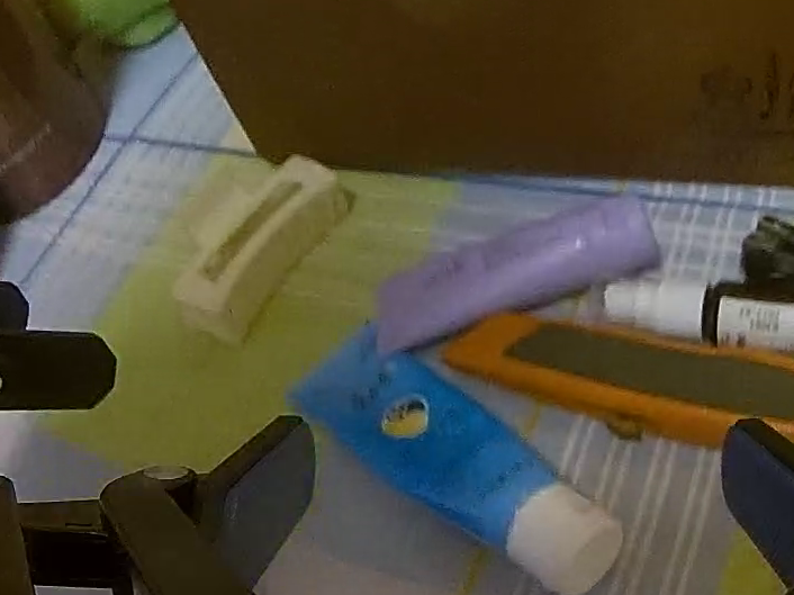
With the camera looking straight north, which compass direction, west or east, leads from the purple tube @ (585,246) toward the blue tube @ (422,434)? West.
Which direction, right or left, must x grow across the image so that the blue tube @ (422,434) gets a larger x than the purple tube @ (585,246)? Left.
